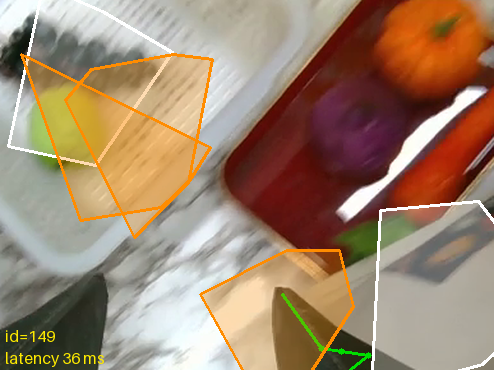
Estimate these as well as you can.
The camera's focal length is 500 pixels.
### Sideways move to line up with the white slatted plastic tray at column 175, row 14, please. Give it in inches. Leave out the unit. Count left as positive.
0.8

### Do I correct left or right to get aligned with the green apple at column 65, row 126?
left

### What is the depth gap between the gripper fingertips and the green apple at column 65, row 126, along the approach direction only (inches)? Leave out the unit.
9.6

